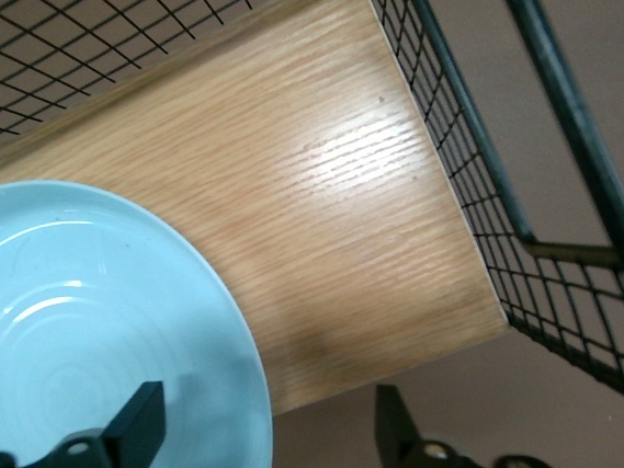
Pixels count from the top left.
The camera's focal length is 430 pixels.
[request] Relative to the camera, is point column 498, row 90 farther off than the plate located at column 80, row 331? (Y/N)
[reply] Y
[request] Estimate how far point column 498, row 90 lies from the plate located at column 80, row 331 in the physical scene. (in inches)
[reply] 11.9 in
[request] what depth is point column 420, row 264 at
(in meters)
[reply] 0.161 m
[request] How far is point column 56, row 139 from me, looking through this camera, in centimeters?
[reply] 18.3 cm
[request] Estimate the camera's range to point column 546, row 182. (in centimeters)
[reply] 30.3 cm
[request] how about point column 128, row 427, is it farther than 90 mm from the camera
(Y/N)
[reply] Y
